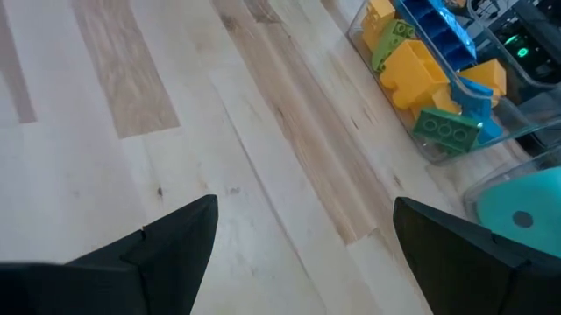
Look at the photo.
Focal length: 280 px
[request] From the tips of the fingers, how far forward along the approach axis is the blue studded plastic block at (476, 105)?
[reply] Along the gripper's pointing direction, the blue studded plastic block at (476, 105) lies ahead of the fingertips by 24.0 cm.
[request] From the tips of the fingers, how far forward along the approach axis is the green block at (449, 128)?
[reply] Along the gripper's pointing direction, the green block at (449, 128) lies ahead of the fingertips by 21.1 cm.
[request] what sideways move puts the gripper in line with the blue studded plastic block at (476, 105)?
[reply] For the fingers to line up with the blue studded plastic block at (476, 105), the hand should shift 22.1 cm to the right.
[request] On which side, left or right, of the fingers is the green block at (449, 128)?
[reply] Relative to the end effector, the green block at (449, 128) falls on the right.
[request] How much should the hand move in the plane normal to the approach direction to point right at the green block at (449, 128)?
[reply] To line the gripper up with the green block at (449, 128) in its own frame, it should move 17.7 cm to the right and 2.3 cm down.
